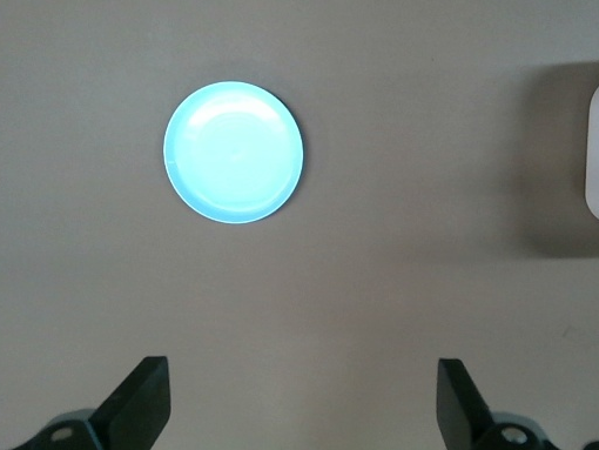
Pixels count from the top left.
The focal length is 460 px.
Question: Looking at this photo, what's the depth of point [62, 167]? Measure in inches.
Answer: 25.5 inches

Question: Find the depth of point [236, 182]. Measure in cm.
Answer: 61.9 centimeters

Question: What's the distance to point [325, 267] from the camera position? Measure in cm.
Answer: 63.4 centimeters

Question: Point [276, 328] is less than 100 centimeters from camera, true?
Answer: yes

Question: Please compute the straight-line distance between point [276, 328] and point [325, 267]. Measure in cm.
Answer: 11.6 centimeters

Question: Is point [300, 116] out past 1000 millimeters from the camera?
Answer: no

